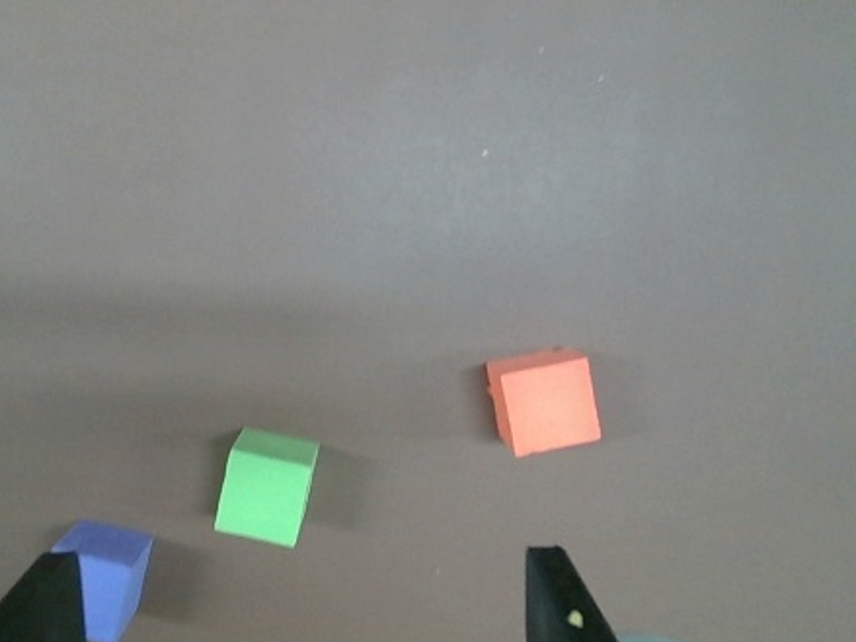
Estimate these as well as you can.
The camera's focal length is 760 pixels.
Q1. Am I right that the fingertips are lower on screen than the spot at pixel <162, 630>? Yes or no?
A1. No.

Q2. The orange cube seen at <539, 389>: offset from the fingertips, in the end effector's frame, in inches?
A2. 5.5 inches to the right; 2.1 inches down; 13.8 inches forward.

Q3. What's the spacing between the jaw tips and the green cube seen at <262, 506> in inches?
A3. 15.0 inches.

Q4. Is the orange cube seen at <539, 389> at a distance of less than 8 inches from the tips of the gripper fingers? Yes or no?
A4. No.

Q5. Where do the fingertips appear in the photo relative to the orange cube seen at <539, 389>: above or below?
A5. Below.

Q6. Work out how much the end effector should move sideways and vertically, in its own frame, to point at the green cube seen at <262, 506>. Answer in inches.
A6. 2.0 inches to the left; 5.4 inches down.

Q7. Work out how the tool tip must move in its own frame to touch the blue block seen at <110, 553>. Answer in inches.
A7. 6.5 inches to the left; 7.1 inches down; 14.5 inches forward.

